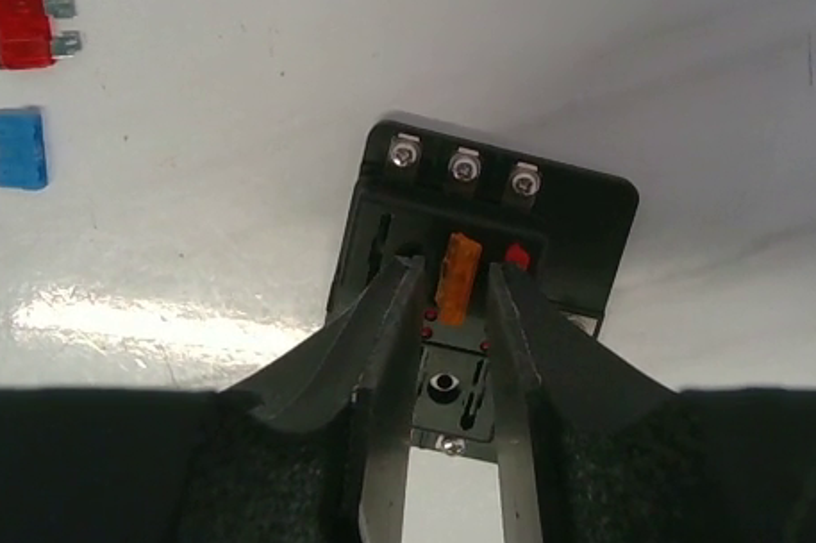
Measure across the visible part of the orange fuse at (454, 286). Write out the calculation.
True size ≈ 2.3 cm
Endpoints: (445, 323), (467, 236)
Size in the image = √((467 - 445)² + (323 - 236)²) = 90 px
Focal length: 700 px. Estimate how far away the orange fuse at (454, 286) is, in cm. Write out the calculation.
Depth = focal length × true size / size in the image = 700 × 2.3 / 90 = 17.9 cm
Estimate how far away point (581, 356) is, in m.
0.092
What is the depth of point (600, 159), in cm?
18.1
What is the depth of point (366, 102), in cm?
17.7
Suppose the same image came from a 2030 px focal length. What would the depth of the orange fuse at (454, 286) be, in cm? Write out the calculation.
Depth = focal length × true size / size in the image = 2030 × 2.3 / 90 = 51.9 cm
